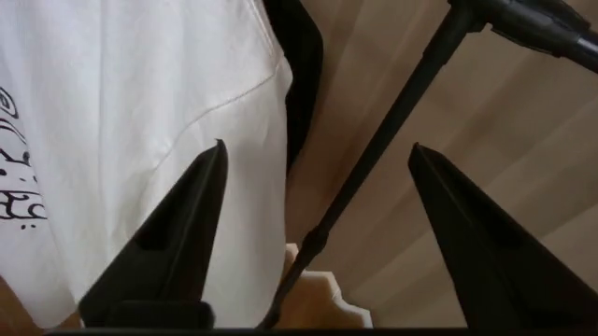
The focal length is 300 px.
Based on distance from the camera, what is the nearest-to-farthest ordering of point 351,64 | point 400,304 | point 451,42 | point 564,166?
1. point 451,42
2. point 564,166
3. point 351,64
4. point 400,304

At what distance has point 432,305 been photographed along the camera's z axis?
874mm

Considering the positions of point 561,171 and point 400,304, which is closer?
point 561,171

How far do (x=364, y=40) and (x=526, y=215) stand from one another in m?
0.48

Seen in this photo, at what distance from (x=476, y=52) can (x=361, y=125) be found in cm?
30.2

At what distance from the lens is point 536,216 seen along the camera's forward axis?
0.57m

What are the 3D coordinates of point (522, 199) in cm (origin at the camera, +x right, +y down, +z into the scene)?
(43.1, 6.1, 57.5)

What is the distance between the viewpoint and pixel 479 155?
1.992ft

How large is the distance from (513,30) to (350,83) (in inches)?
20.79

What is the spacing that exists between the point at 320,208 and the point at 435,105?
0.52 metres

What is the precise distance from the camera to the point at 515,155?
55.6 centimetres

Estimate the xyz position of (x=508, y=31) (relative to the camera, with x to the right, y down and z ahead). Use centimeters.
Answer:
(14.9, -9.7, 21.3)

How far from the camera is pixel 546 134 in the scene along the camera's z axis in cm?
50.5

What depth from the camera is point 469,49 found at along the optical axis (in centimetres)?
52.6

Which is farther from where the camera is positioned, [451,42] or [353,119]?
[353,119]

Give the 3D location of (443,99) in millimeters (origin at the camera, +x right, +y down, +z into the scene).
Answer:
(291, -138, 606)

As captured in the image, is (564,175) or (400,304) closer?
(564,175)

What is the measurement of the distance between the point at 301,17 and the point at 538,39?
0.33 m

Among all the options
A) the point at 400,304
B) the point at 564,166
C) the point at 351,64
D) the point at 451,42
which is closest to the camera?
the point at 451,42

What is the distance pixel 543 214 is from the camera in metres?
0.56

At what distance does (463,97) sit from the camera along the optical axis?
0.58 m

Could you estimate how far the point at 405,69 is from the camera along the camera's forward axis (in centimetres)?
63.0

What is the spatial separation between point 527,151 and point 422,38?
0.28 meters
